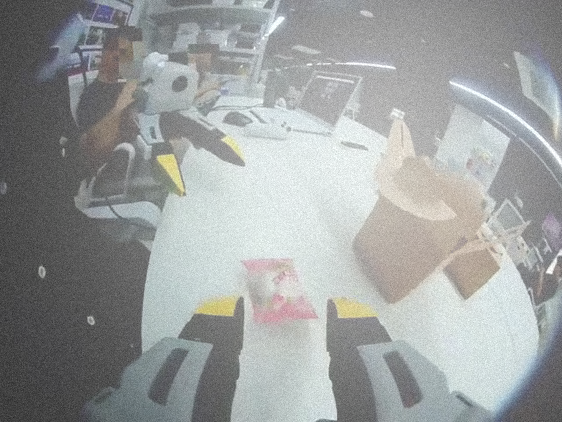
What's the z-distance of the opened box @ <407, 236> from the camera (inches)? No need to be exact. 5
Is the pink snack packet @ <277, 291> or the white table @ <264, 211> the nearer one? pink snack packet
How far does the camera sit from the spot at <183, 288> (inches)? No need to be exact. 5
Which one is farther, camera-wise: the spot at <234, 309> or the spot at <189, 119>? spot at <189, 119>
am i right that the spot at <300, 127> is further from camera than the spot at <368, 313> Yes.
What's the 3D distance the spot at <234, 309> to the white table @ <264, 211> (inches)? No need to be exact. 6
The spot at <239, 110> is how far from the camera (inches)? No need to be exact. 28
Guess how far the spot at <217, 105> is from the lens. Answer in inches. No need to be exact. 32
